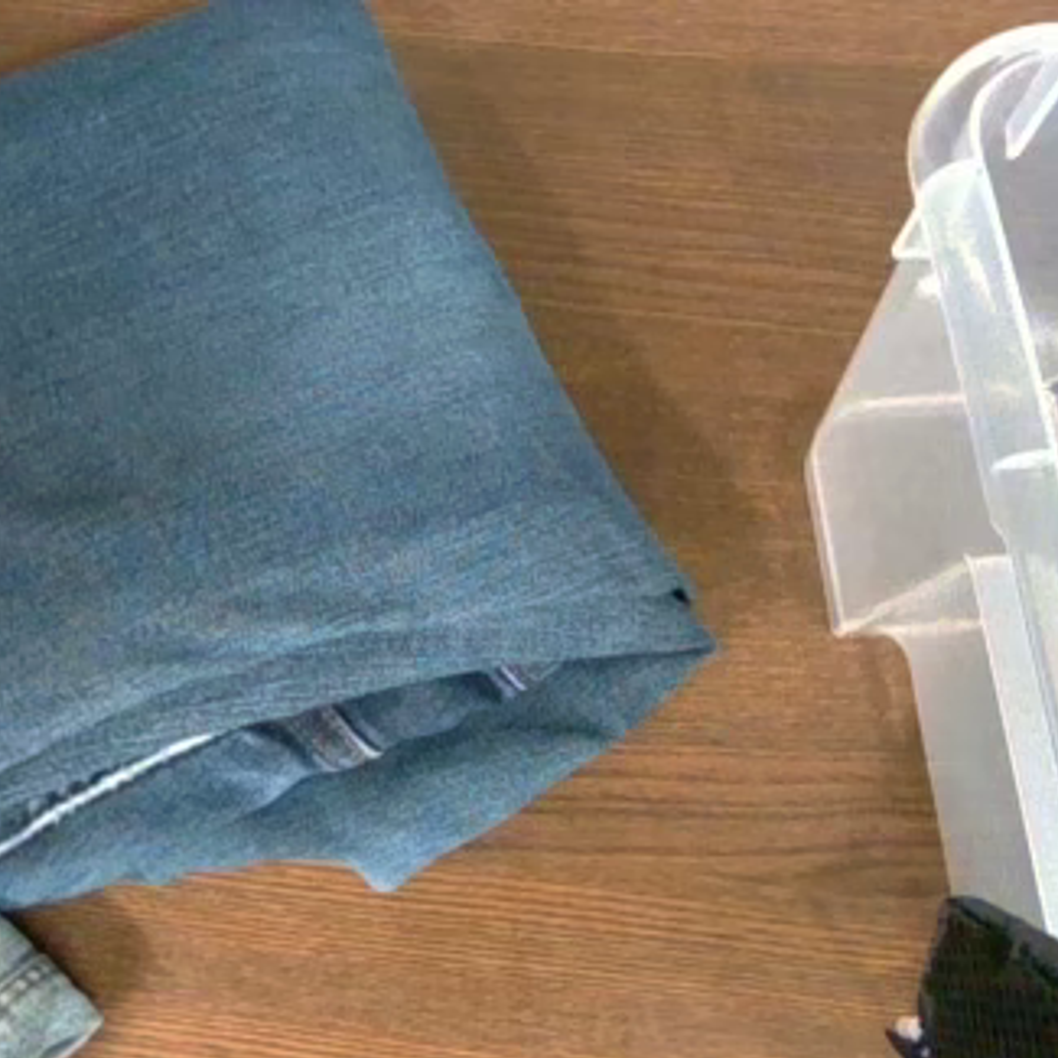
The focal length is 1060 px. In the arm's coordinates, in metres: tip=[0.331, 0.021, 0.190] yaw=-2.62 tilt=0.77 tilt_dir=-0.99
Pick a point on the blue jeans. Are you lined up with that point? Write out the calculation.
Blue jeans: at (281, 597)
Going straight down, the gripper lands at: (452, 941)
Error right in the image ≈ -0.039 m
Error up in the image ≈ 0.078 m
Image right, in the arm's axes = (cos(yaw), sin(yaw)) = (cos(-2.62), sin(-2.62)) = (-0.867, -0.498)
Image up, in the arm's axes = (-sin(yaw), cos(yaw)) = (0.498, -0.867)
Move = error right × image right + error up × image up = -0.039 × (-0.867, -0.498) + 0.078 × (0.498, -0.867) = (0.073, -0.048) m
Goal = tip + move = (0.331, 0.021) + (0.073, -0.048) = (0.404, -0.027) m
Distance to move = √(0.073² + (-0.048)²) = 0.087 m
Lined up (within 0.02 m)? 0.087 ≥ 0.02, so no
